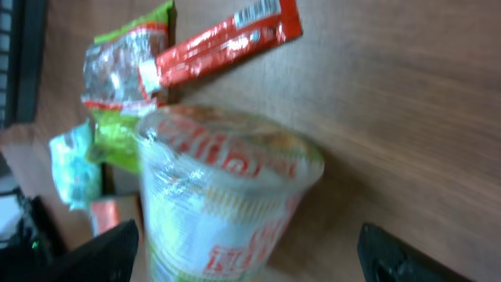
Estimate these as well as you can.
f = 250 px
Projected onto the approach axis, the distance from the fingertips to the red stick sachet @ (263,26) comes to 11.2 cm.
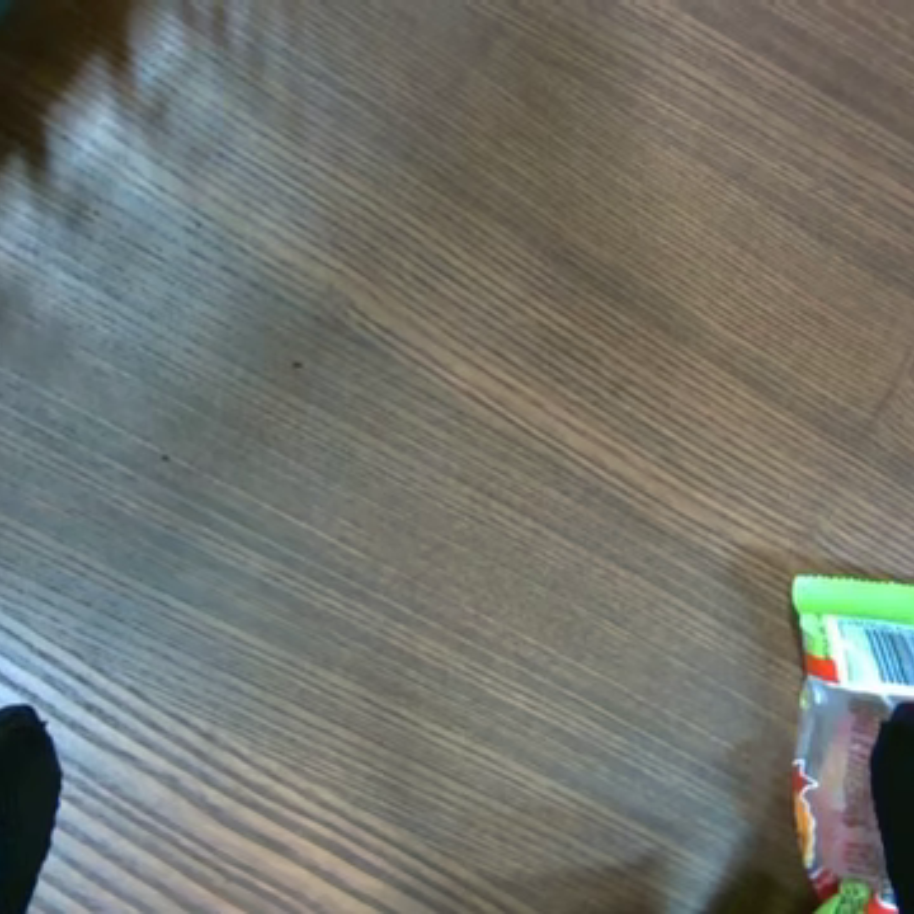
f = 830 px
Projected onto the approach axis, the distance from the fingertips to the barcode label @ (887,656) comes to 13.1 cm.
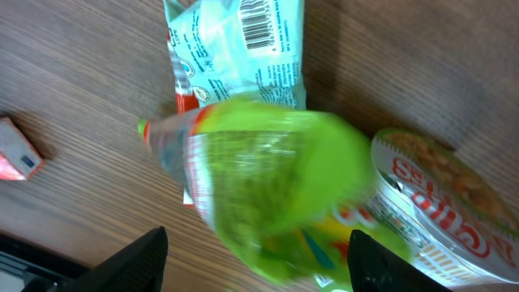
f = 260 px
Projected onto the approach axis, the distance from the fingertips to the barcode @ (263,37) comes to 6.2 cm.
